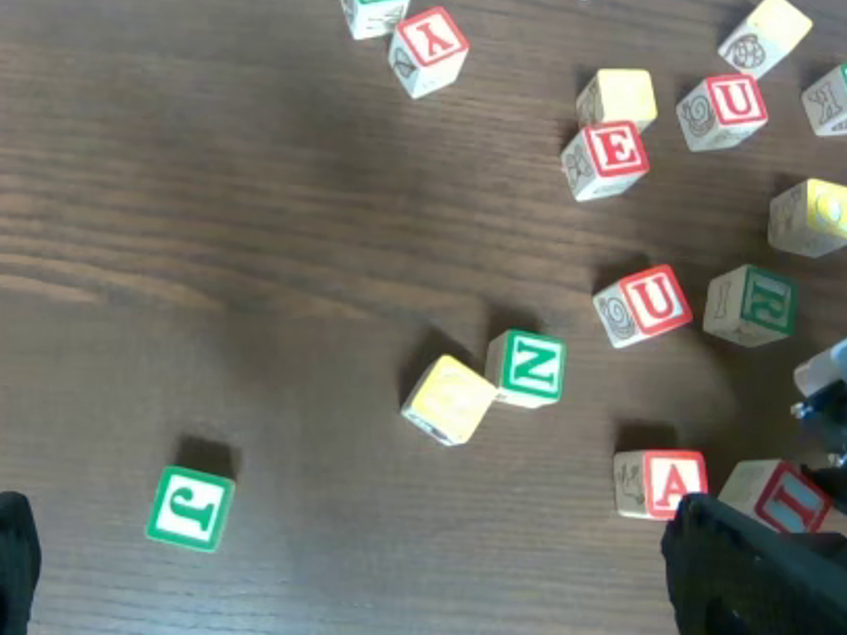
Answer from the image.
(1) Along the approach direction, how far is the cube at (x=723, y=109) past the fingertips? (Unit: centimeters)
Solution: around 30.3 centimeters
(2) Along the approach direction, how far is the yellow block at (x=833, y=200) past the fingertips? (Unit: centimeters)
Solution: around 27.1 centimeters
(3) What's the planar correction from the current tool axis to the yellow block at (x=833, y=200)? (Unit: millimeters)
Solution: right 258 millimeters and down 39 millimeters
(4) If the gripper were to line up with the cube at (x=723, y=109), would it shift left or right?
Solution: right
